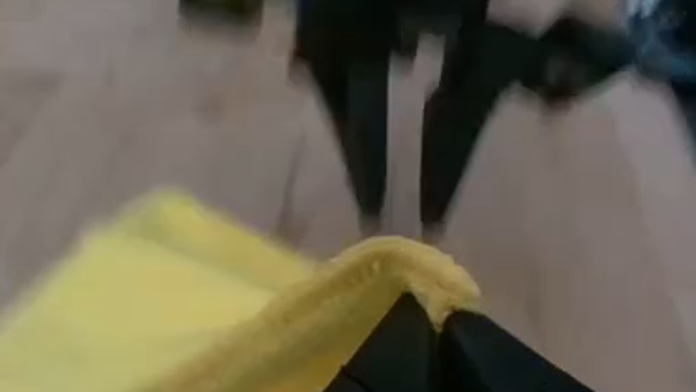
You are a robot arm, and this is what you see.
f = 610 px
[INFO] larger camera distance point (x=438, y=302) or point (x=179, y=115): point (x=179, y=115)
[INFO] point (x=184, y=301) z distance from camera: 0.254 m
[INFO] sensor-to-point (x=158, y=344) distance: 0.239 m
[INFO] camera depth of point (x=635, y=111): 0.389 m
